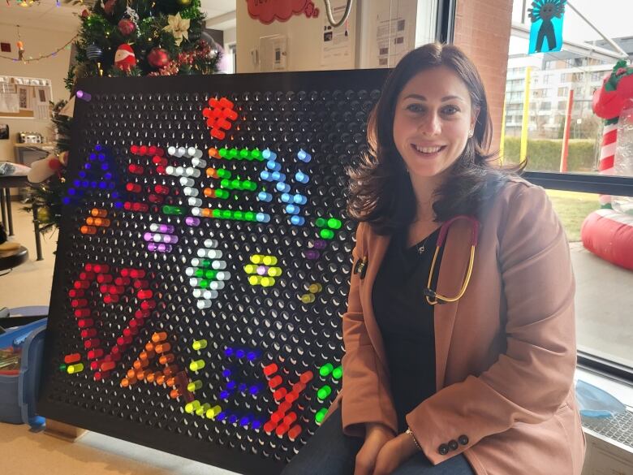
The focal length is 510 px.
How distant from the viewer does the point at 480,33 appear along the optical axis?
2615 millimetres

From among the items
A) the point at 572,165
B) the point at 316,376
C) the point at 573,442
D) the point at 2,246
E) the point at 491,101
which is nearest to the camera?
the point at 573,442

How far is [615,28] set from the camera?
2.17 m

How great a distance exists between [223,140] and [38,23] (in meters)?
7.58

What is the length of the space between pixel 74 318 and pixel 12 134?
7.21 m

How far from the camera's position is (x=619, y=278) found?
3.17 metres

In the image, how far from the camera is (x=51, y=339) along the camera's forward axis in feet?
5.61

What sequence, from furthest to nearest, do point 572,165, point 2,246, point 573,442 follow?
point 2,246
point 572,165
point 573,442

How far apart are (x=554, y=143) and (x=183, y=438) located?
2.15 metres

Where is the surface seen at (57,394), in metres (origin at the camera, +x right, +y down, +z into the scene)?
(-0.87, 0.53, 1.70)

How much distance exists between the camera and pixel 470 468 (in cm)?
85

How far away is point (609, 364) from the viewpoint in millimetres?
2295

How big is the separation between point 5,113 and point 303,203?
777 centimetres

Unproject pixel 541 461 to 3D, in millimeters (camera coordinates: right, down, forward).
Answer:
(385, 383, 865)

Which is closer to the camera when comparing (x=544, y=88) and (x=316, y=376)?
(x=316, y=376)

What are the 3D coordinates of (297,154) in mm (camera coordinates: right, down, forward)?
(-51, -223, 1360)

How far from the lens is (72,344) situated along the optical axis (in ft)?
5.52

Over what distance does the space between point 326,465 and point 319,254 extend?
0.56 metres

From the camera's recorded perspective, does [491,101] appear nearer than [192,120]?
No

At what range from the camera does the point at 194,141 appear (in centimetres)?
150

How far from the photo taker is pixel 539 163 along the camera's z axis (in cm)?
242

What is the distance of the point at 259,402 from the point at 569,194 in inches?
65.9
